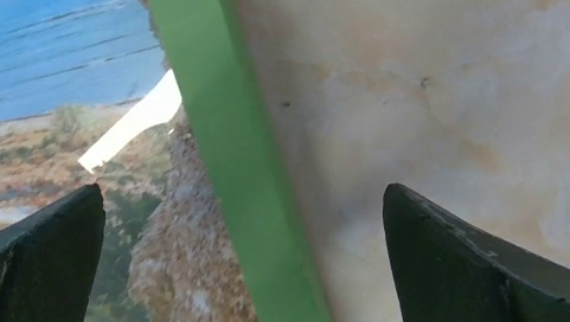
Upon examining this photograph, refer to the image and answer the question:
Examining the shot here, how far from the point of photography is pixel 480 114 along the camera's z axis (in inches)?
6.75

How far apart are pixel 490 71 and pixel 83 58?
0.135 meters

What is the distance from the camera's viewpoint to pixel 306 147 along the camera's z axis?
0.179 m

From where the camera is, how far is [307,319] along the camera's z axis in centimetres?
17.5

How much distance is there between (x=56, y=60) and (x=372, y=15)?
0.108 metres

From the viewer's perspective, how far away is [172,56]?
0.152 m

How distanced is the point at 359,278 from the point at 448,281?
0.305ft

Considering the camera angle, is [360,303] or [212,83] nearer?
[212,83]

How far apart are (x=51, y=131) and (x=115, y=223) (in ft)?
0.133

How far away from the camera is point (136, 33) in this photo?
166 millimetres

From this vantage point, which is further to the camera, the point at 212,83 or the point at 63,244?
the point at 212,83

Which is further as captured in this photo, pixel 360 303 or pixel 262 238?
pixel 360 303

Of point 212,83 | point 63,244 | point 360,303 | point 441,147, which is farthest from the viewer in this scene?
point 360,303

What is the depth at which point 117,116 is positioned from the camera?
17.6 cm

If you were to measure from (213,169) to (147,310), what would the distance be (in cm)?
7.5

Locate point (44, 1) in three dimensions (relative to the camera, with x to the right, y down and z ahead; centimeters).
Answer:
(-8.2, -5.4, 16.5)

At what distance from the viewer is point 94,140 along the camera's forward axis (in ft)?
0.588

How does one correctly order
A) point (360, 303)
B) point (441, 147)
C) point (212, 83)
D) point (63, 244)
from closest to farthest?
point (63, 244) < point (212, 83) < point (441, 147) < point (360, 303)

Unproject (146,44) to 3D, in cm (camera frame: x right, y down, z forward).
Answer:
(-4.7, -3.9, 16.7)

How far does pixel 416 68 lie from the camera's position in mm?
168

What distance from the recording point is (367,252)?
0.624 feet

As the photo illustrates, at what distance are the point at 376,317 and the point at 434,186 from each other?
2.20 inches

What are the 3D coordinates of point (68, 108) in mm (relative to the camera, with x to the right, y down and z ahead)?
(-77, -19, 176)
